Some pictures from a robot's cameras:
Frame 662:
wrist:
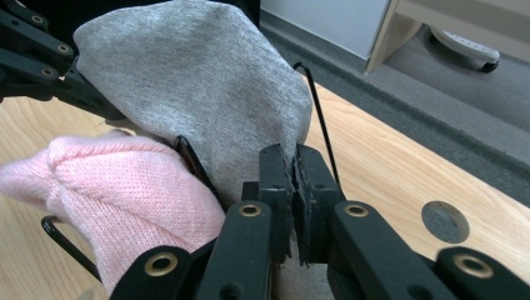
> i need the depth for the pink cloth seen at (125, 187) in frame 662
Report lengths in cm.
Measured from the camera, the pink cloth seen at (125, 187) in frame 662 is 10.3 cm away.
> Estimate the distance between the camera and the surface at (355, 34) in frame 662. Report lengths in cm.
The camera depth at the surface at (355, 34) in frame 662 is 134.0 cm.
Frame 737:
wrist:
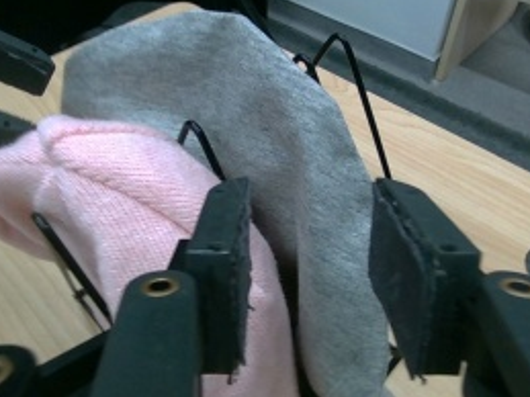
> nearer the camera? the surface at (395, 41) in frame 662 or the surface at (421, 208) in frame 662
Of the surface at (395, 41) in frame 662 and the surface at (421, 208) in frame 662, the one in front from the camera's view is the surface at (421, 208) in frame 662.
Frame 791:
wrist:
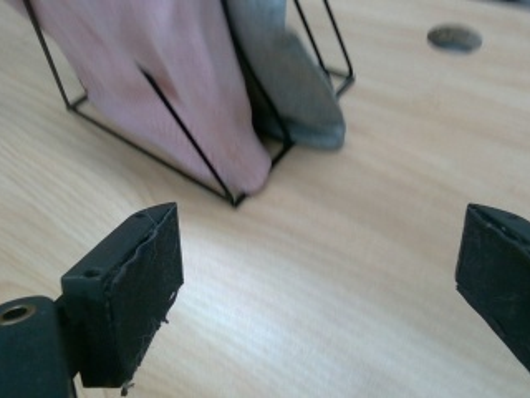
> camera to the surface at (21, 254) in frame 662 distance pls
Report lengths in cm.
The camera depth at the surface at (21, 254) in frame 662 is 26.8 cm.
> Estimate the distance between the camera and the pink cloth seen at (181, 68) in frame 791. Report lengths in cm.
The pink cloth seen at (181, 68) in frame 791 lies at roughly 17.7 cm from the camera.
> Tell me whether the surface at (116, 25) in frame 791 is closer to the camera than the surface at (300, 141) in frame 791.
Yes
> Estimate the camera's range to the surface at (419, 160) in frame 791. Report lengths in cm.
The surface at (419, 160) in frame 791 sits 24.5 cm from the camera.
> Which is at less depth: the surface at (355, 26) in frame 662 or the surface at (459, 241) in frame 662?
When the surface at (355, 26) in frame 662 and the surface at (459, 241) in frame 662 are compared by distance to the camera, the closer is the surface at (459, 241) in frame 662.
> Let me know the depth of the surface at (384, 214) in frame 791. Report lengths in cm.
Seen from the camera, the surface at (384, 214) in frame 791 lies at a depth of 22.3 cm.
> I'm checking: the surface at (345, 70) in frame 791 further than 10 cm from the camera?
Yes
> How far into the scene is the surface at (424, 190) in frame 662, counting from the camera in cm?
The camera depth at the surface at (424, 190) in frame 662 is 32.1 cm.
